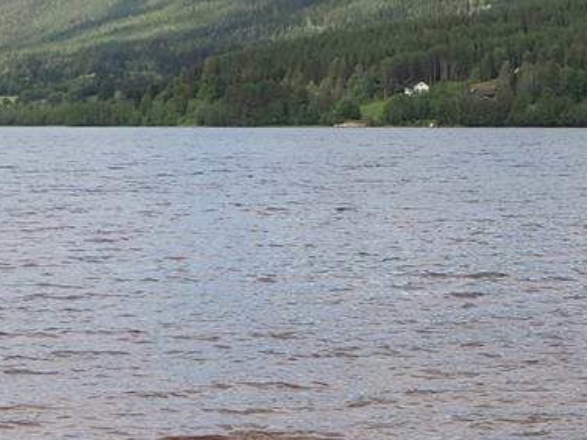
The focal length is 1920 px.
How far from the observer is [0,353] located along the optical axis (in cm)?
3079

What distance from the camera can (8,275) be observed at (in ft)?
154

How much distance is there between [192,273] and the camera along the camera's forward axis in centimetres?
4658

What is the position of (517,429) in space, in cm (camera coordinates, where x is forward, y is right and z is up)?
(2202, 259, -243)

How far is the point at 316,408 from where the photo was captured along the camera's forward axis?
78.6ft

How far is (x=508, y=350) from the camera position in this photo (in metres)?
29.9

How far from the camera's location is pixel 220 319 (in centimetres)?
3587

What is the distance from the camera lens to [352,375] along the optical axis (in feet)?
89.3

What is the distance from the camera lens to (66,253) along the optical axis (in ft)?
179

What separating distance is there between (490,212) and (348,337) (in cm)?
4021

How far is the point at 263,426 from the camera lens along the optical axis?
74.2 feet

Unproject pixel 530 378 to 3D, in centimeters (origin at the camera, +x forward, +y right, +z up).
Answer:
(2637, 328, -220)

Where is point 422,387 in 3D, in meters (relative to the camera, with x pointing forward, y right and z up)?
(25.67, 1.73, -2.25)

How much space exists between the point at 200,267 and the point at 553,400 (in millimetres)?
24909

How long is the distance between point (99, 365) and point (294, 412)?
6.11 m
